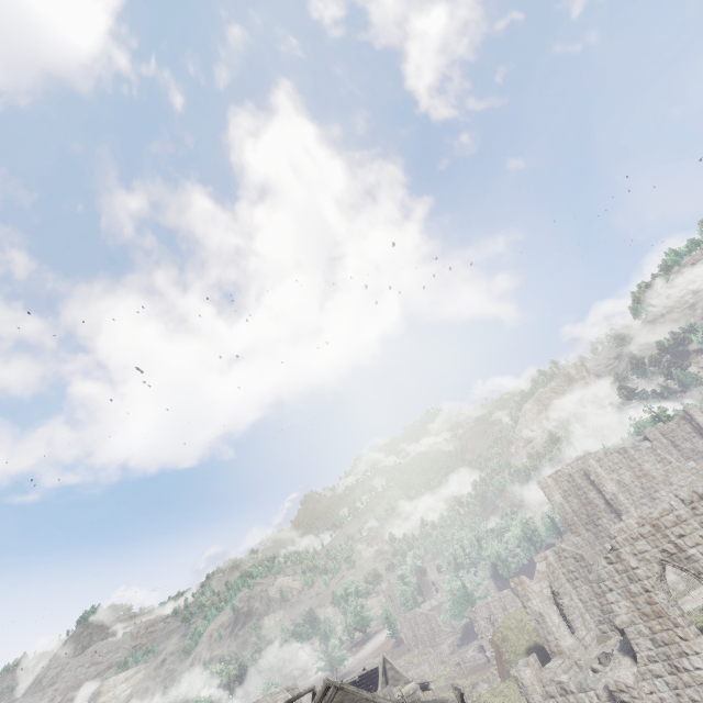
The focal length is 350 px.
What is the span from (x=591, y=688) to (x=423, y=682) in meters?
29.5

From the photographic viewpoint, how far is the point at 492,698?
25797 mm

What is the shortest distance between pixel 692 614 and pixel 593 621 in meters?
6.33

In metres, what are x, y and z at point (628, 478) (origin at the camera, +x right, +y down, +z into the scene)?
(26.41, 12.08, 33.47)

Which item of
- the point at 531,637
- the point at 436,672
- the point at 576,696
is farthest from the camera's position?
the point at 436,672

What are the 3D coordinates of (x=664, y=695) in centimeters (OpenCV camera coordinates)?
(1407, 1550, 1582)

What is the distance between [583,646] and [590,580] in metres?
4.39

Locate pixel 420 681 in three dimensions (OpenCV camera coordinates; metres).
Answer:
(7.62, 36.65, 39.03)

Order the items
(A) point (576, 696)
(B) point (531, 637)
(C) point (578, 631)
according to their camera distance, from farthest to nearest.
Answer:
(B) point (531, 637), (C) point (578, 631), (A) point (576, 696)

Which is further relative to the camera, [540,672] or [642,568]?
[540,672]

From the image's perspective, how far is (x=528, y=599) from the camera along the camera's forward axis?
24.3 meters

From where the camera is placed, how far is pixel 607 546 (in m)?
18.1

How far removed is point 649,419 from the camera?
45.2 metres

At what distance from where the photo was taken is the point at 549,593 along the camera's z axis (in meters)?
25.7

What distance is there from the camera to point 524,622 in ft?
96.7

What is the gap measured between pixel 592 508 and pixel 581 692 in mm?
21259

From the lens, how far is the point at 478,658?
4662cm

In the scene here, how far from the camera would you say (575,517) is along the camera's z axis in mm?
35906

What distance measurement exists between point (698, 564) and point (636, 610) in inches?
144

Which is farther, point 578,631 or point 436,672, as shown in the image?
point 436,672

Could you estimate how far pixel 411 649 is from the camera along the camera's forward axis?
7400cm

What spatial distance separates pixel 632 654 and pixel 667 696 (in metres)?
1.96

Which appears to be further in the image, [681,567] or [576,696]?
[576,696]
